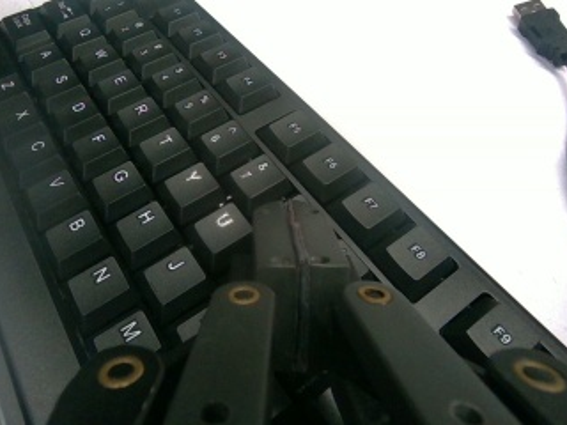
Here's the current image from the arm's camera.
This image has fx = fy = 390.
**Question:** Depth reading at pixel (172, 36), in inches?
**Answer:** Approximately 6.3 inches

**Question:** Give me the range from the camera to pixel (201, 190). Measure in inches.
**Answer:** Approximately 4.7 inches

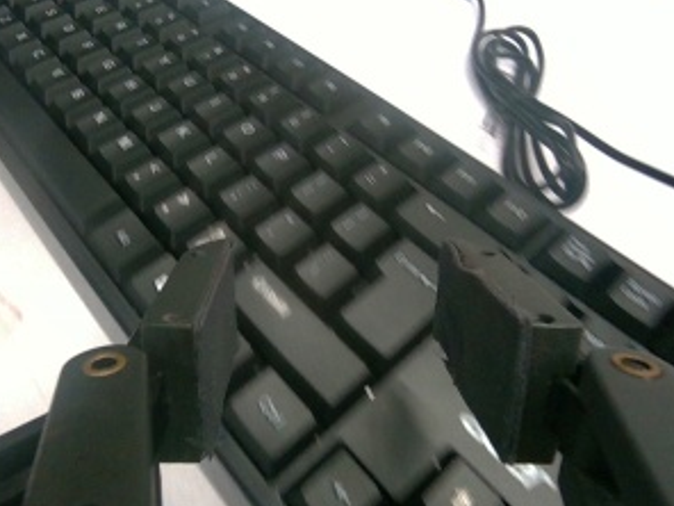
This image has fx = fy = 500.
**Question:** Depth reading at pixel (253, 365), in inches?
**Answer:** Approximately 5.0 inches

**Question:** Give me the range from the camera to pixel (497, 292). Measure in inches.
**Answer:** Approximately 3.2 inches

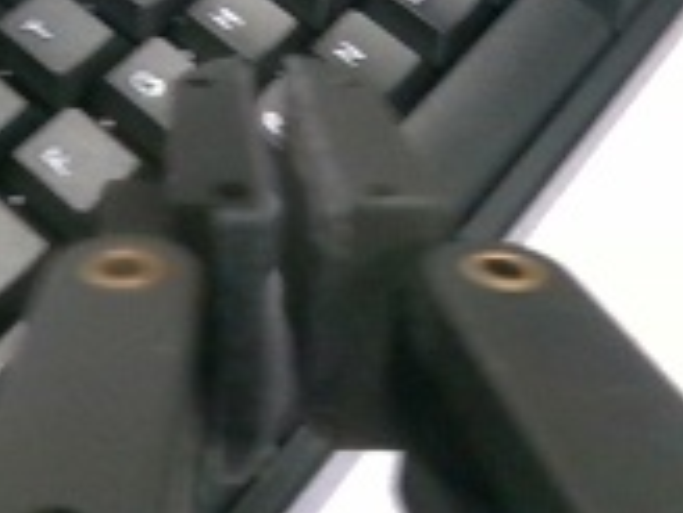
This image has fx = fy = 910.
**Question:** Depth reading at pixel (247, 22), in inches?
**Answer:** Approximately 5.7 inches

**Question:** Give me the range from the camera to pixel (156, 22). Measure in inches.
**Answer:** Approximately 5.7 inches

